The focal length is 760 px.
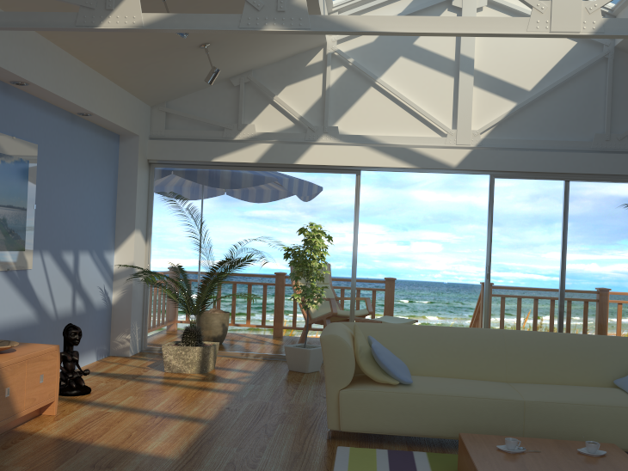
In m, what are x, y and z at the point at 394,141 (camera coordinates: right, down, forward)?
(0.80, -0.94, 7.69)

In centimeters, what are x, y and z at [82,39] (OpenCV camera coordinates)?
(-170, -143, 554)

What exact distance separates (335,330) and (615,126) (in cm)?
429

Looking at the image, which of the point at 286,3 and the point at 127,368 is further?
the point at 127,368

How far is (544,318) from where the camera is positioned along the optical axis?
7580 millimetres

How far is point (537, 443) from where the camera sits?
3951 mm

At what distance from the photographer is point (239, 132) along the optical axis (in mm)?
7802

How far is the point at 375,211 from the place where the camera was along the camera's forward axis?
14268mm

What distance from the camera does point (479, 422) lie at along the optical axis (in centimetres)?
450

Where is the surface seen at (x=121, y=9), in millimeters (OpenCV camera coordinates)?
(-979, -1149, 3860)

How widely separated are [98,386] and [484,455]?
338cm

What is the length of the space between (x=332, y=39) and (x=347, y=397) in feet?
14.2

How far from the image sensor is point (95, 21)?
3.87m

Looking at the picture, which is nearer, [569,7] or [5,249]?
[569,7]

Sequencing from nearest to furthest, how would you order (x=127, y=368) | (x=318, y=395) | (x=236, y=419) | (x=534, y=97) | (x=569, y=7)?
1. (x=569, y=7)
2. (x=236, y=419)
3. (x=318, y=395)
4. (x=127, y=368)
5. (x=534, y=97)

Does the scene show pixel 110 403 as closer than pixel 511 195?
Yes

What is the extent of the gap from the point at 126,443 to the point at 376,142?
4353 mm

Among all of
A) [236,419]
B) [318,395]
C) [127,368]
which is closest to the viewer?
[236,419]

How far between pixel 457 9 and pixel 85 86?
150 inches

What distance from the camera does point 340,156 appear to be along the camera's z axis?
7.68 meters

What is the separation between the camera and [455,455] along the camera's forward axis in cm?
439

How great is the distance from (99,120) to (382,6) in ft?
10.2

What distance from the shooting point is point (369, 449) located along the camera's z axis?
4.41 metres
